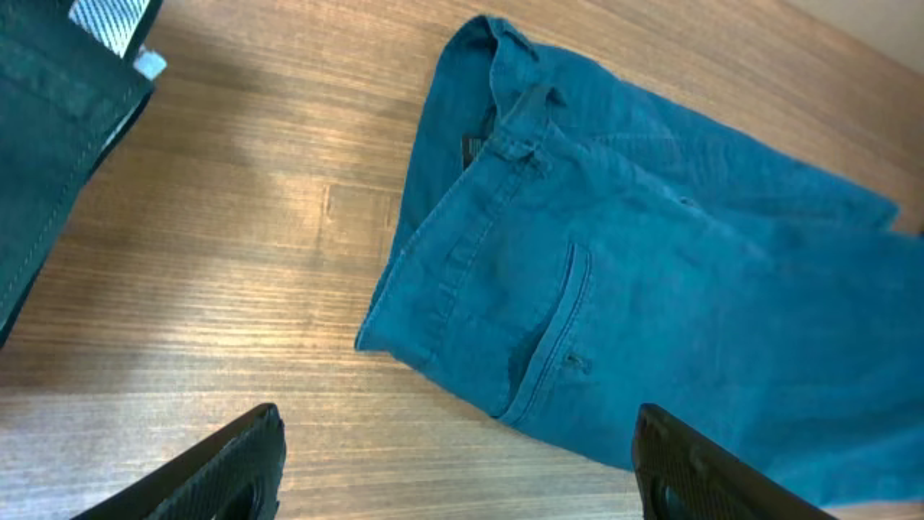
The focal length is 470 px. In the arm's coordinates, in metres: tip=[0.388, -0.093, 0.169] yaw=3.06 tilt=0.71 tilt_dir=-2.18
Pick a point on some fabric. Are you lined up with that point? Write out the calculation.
Fabric: pixel (640, 265)
Going straight down, the gripper lands at: (330, 363)
Error right in the picture ~ 0.213 m
Error up in the picture ~ 0.067 m
Picture right, in the arm's axes = (cos(yaw), sin(yaw)) = (cos(3.06), sin(3.06)) = (-0.997, 0.082)
Picture up, in the arm's axes = (-sin(yaw), cos(yaw)) = (-0.082, -0.997)
Move = error right * picture right + error up * picture up = 0.213 * (-0.997, 0.082) + 0.067 * (-0.082, -0.997) = (-0.218, -0.049) m
Target = tip + move = (0.388, -0.093) + (-0.218, -0.049) = (0.170, -0.142) m
Length of the move = sqrt((-0.218)**2 + (-0.049)**2) = 0.223 m
Lined up (within 0.02 m)? 0.223 >= 0.02, so no
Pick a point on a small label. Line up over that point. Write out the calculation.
Small label: pixel (472, 143)
Going straight down, the gripper lands at: (330, 363)
Error right in the picture ~ 0.079 m
Error up in the picture ~ 0.136 m
Picture right, in the arm's axes = (cos(yaw), sin(yaw)) = (cos(3.06), sin(3.06)) = (-0.997, 0.082)
Picture up, in the arm's axes = (-sin(yaw), cos(yaw)) = (-0.082, -0.997)
Move = error right * picture right + error up * picture up = 0.079 * (-0.997, 0.082) + 0.136 * (-0.082, -0.997) = (-0.090, -0.129) m
Target = tip + move = (0.388, -0.093) + (-0.090, -0.129) = (0.298, -0.222) m
Length of the move = sqrt((-0.090)**2 + (-0.129)**2) = 0.157 m
Lined up already (within 0.02 m)? 0.157 >= 0.02, so no
